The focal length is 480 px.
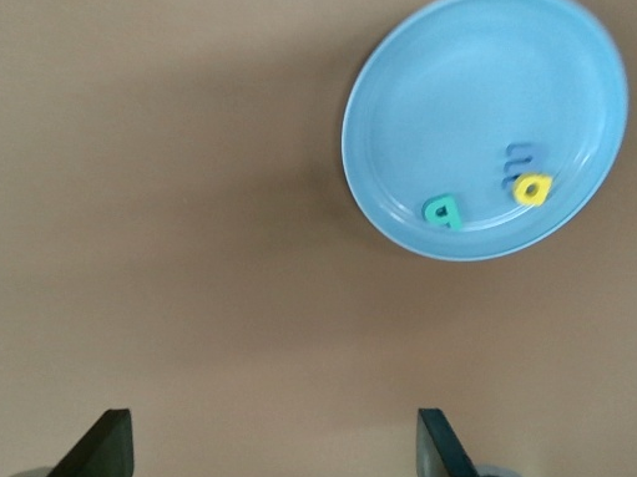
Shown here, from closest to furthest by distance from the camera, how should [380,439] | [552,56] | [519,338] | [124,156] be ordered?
[552,56], [124,156], [519,338], [380,439]

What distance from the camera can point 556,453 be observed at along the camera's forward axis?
1.728ft

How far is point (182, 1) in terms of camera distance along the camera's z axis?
0.326 meters

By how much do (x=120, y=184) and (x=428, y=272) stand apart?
0.881ft

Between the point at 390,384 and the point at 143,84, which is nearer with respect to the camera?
the point at 143,84

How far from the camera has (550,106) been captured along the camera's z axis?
35.3 centimetres

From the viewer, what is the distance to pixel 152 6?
32.8cm

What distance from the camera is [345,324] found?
0.449 m

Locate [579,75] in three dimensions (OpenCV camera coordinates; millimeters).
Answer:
(182, -114, 338)

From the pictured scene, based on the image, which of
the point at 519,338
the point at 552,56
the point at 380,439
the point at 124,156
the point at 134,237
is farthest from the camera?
the point at 380,439

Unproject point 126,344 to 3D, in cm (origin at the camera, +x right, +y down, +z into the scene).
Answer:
(-18.5, 10.2, 46.1)

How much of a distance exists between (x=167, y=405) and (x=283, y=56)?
1.195 ft

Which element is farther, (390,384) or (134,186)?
(390,384)

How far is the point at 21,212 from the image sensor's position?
0.397 metres

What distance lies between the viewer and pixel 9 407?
1.639 feet

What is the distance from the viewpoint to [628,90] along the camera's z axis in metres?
0.354

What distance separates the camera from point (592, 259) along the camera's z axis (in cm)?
41.8

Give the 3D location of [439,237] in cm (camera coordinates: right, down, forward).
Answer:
(9.7, -0.1, 38.9)

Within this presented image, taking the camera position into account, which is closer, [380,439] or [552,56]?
[552,56]

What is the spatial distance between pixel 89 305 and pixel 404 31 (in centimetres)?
35.6

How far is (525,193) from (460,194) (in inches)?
1.95

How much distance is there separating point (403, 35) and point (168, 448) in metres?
0.475

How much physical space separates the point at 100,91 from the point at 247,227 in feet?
0.499
